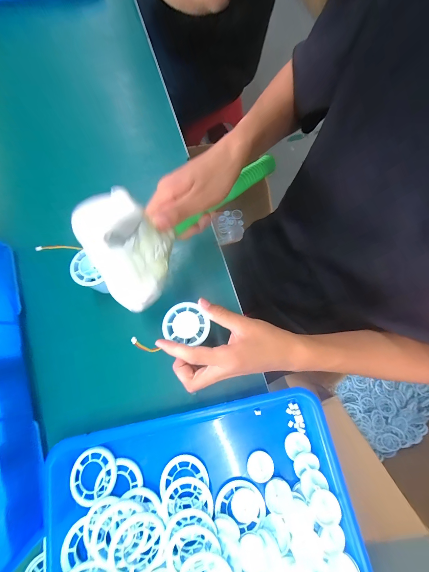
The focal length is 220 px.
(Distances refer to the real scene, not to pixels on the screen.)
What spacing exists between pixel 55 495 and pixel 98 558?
8.3 cm

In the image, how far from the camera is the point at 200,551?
243mm

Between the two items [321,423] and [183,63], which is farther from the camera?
[183,63]

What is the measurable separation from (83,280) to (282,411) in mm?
314

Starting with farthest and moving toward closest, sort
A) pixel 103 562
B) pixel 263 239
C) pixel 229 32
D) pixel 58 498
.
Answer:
1. pixel 229 32
2. pixel 263 239
3. pixel 58 498
4. pixel 103 562

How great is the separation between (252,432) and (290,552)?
4.39 inches

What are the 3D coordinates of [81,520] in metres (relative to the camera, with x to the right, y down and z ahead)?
(-0.151, 0.267, 0.256)

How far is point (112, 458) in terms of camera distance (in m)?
0.28

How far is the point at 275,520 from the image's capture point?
0.26 m

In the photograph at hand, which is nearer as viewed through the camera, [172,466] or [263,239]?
[172,466]

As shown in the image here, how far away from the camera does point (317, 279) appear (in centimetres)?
40.1

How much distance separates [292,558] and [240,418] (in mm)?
135

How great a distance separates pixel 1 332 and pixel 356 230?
48.4 centimetres

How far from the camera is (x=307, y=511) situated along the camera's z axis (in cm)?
25.2

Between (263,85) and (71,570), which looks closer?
(71,570)

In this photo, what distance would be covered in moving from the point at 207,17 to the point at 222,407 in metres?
0.76

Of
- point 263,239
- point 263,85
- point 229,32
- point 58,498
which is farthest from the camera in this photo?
point 263,85

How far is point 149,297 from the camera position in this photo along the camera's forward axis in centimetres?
24.0

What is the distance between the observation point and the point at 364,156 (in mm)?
224

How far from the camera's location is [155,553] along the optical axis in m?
0.24

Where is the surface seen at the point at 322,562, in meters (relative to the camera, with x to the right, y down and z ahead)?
(0.116, 0.296, 0.241)

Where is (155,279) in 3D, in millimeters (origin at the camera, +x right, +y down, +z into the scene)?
(-62, -7, 234)

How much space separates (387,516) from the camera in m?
0.52
